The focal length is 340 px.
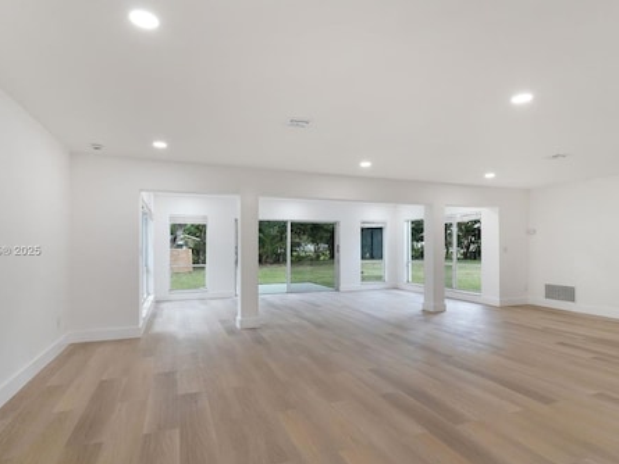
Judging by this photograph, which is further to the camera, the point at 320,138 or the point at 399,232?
the point at 399,232

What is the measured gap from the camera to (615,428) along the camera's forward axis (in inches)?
93.1

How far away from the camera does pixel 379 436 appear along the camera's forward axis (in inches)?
88.4

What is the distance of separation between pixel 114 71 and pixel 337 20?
167 centimetres

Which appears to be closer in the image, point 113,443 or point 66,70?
point 113,443

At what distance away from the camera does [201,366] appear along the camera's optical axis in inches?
145

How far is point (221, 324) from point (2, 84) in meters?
4.17

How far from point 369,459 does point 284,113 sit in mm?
2931

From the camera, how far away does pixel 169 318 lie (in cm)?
619

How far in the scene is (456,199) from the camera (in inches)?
288

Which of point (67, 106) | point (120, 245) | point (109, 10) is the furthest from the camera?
point (120, 245)

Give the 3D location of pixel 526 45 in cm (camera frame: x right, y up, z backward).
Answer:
(138, 118, -224)

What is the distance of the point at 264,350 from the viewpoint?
14.0 feet

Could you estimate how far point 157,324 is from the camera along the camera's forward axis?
573cm

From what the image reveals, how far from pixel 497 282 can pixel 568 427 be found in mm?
5760

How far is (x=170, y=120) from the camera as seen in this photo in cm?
351

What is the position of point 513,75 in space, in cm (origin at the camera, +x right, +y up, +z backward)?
(153, 116, -263)

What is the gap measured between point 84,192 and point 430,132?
461 centimetres

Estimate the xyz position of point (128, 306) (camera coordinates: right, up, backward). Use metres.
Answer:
(-2.62, -1.10, -4.85)

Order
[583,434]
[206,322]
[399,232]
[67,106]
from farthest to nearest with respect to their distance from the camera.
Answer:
[399,232], [206,322], [67,106], [583,434]

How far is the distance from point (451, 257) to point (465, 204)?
212 cm

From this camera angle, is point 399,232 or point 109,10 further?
point 399,232

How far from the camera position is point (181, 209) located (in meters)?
8.32
